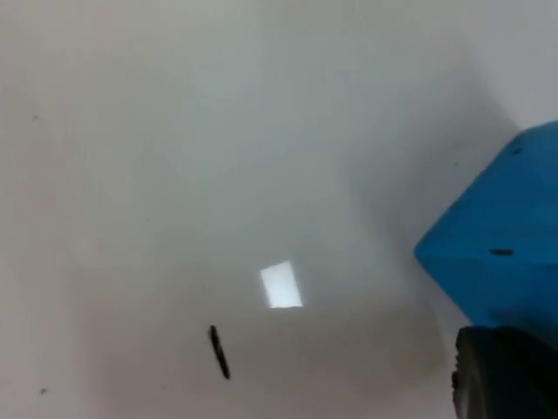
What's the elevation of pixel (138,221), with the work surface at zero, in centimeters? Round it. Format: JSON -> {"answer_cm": 0}
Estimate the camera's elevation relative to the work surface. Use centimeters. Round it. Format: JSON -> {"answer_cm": 13}
